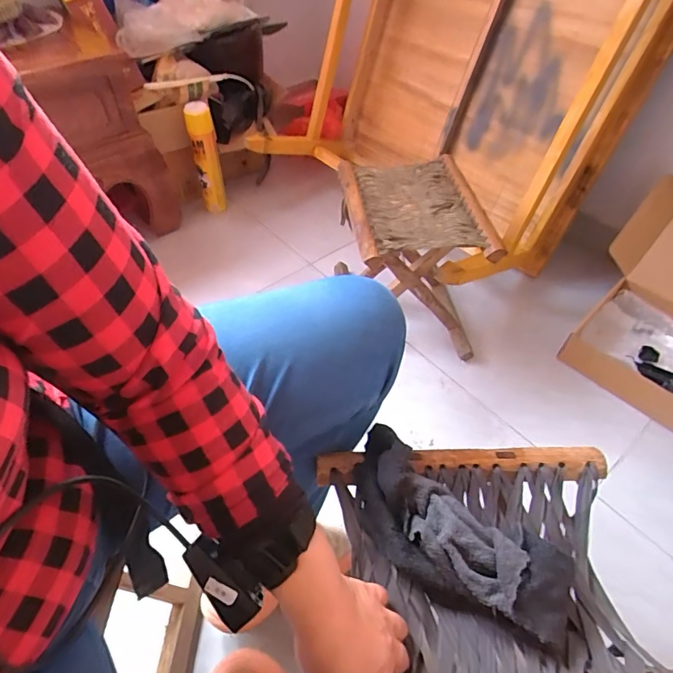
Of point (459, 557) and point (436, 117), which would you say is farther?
point (436, 117)

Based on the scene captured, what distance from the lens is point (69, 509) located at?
310 millimetres

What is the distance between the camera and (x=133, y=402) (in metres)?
0.277

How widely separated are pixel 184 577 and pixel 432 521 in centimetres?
43.5

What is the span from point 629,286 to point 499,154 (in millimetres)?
438

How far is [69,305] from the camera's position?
21.4 cm

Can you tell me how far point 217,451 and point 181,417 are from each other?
3.3 cm

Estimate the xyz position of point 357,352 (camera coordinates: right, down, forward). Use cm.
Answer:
(2.0, 1.5, 42.4)

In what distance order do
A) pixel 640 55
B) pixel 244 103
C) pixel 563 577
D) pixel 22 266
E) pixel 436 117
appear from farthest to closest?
pixel 244 103 > pixel 436 117 > pixel 640 55 > pixel 563 577 > pixel 22 266

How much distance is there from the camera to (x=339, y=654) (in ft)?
1.063

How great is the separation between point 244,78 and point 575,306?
3.868 ft

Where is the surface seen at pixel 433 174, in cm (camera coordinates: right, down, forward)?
(19.3, -32.4, 90.4)

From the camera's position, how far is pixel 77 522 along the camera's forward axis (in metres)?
0.311

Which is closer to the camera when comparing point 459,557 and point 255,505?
point 255,505

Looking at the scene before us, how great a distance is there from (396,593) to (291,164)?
132.5cm

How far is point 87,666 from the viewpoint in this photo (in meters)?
0.330

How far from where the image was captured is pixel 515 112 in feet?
3.512

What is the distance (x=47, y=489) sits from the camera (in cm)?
28.9

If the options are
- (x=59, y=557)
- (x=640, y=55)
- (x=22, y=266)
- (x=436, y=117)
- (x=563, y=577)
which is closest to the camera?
(x=22, y=266)

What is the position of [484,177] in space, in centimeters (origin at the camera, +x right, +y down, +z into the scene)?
(38.9, -41.8, 118.7)

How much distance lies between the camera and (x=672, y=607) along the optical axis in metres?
0.674

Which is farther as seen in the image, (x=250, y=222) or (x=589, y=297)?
(x=250, y=222)

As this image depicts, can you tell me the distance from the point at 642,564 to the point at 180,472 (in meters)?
0.774
